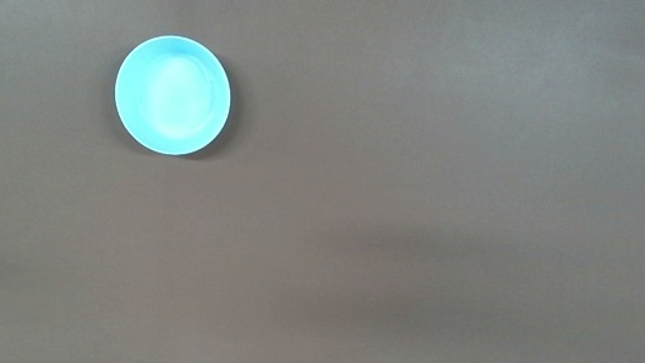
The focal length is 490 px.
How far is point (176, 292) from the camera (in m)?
0.602
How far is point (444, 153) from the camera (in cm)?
55.9
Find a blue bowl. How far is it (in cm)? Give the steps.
Pixel: (173, 97)
Edge pixels: (172, 35), (172, 154)
Size in pixels = 154 - 35 = 119 px
Real size ≈ 12.2 cm
Depth = focal length × real size / size in pixels = 490 × 12.2 / 119 = 50.2 cm
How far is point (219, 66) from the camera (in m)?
0.507
